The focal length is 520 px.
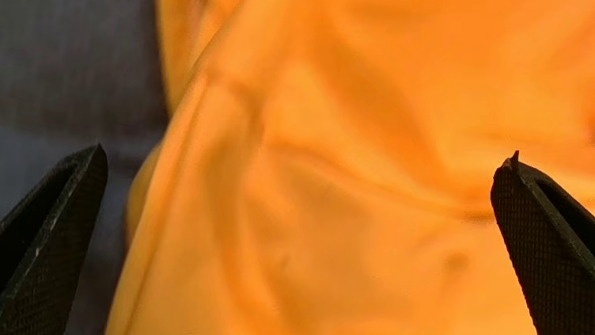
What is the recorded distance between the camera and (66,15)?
0.120 m

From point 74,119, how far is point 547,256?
107mm

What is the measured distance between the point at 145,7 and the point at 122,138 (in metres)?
0.034

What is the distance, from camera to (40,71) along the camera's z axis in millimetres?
117

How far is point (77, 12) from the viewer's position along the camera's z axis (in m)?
0.121

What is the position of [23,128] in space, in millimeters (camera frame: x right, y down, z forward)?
(-64, -9, 115)

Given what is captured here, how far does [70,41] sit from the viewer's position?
12.0 cm

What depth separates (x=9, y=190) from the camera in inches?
4.50

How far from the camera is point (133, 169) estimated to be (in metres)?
0.129

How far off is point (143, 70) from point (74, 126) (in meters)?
0.022

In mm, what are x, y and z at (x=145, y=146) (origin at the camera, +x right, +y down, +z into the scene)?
(-39, -5, 130)

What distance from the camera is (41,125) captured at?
0.384 ft

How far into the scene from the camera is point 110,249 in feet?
0.425

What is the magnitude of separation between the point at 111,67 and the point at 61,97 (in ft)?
0.046

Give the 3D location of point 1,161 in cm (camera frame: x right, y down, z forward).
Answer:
(-6.8, -0.1, 11.3)

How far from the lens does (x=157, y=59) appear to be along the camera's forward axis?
130mm
